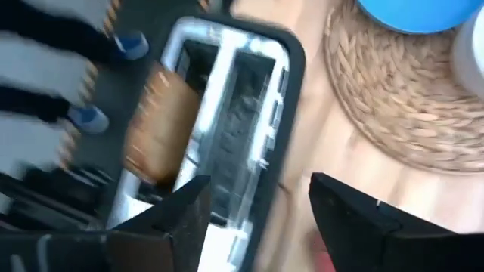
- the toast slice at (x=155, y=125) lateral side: Left.
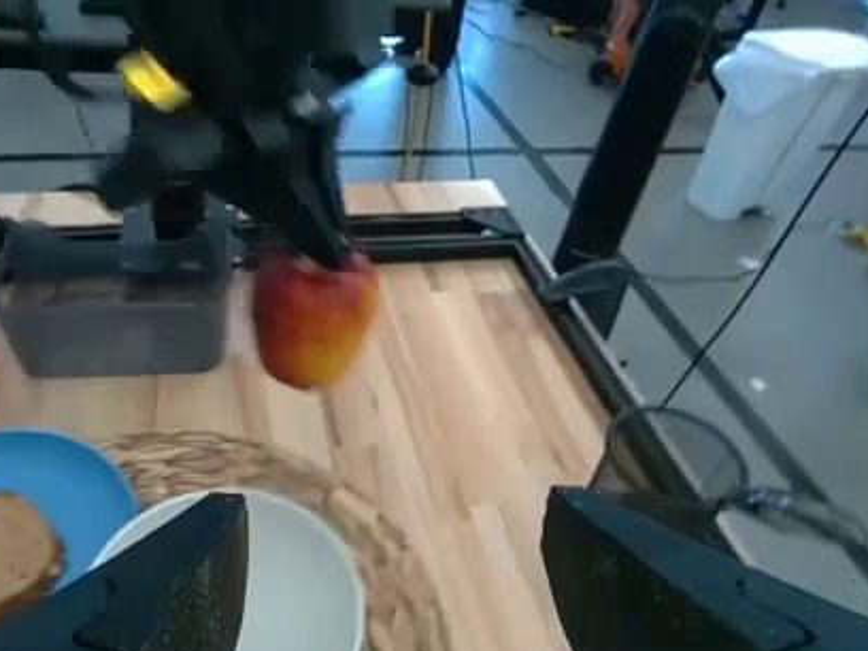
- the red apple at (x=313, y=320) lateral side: Left.
